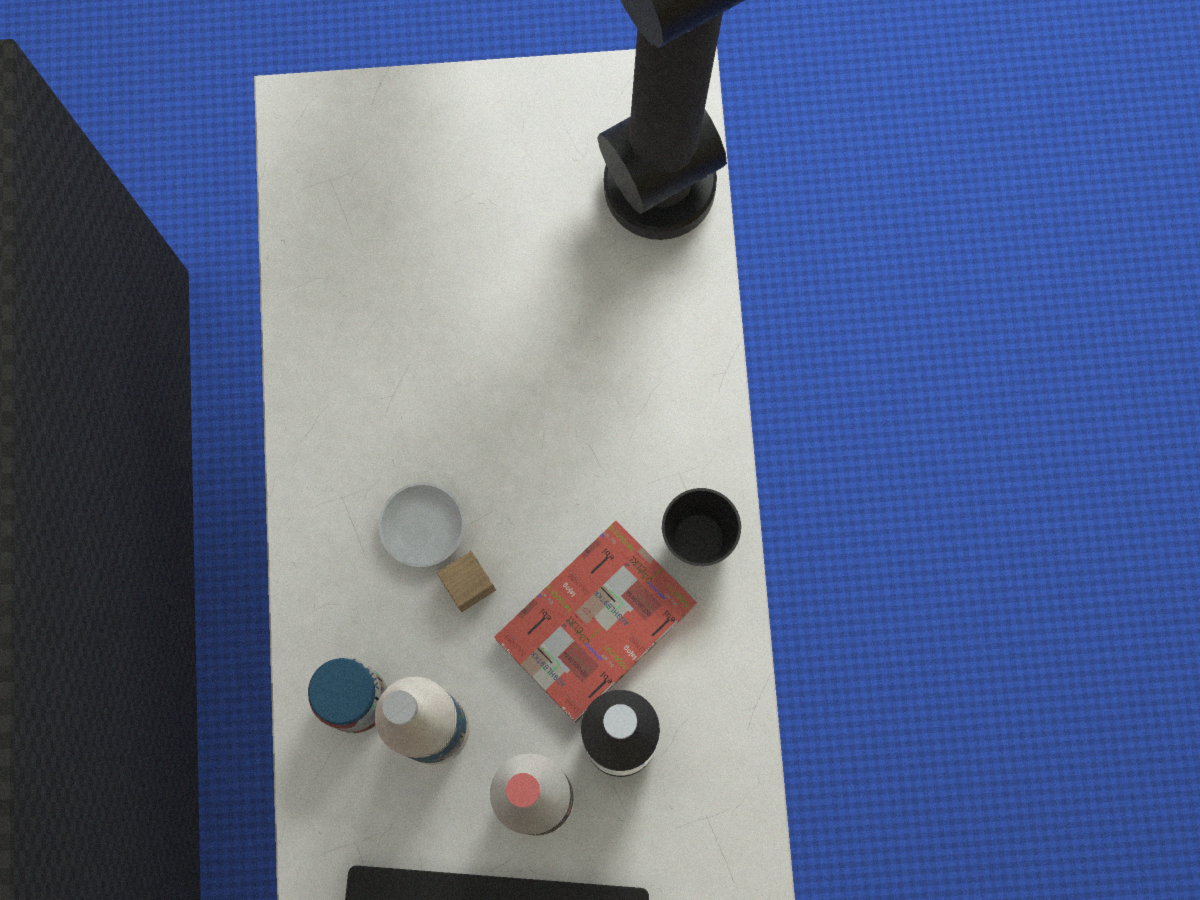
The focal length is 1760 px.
Q1. Please report the distance between the lens and the spot at pixel <1130, 268>.
A1. Roughly 2.71 metres.

Q2. Please compute the straight-line distance between the spot at pixel <155, 503> and the jar at <345, 694>.
A2. Best guess: 0.74 metres.

Q3. how far the spot at pixel <384, 523> from the bowl at <421, 524>
A3. I'd say 0.04 metres.

Q4. Is the jar at <345, 694> in excess of 1.1 metres from the lens? Return a boolean.
A4. true

Q5. Can you estimate how far the bottle at <531, 795> is from the block at <466, 581>?
A5. Around 0.36 metres, point to point.

